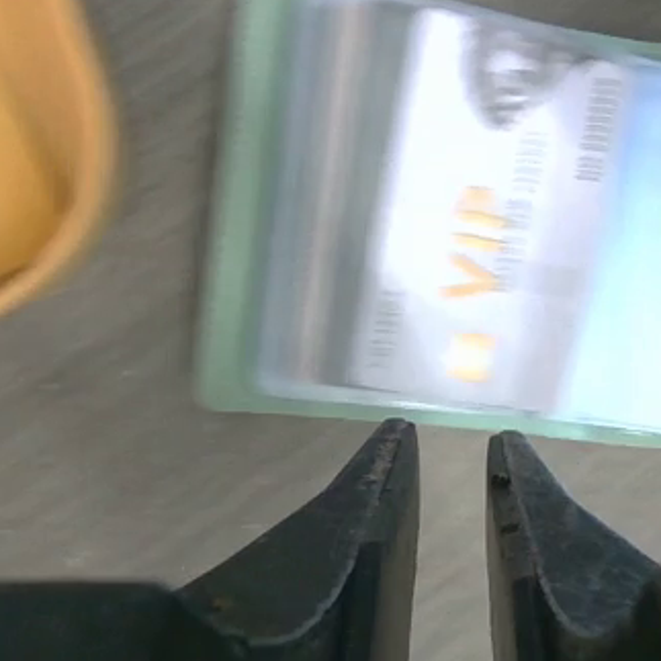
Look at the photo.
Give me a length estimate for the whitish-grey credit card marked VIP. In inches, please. 3.4 in
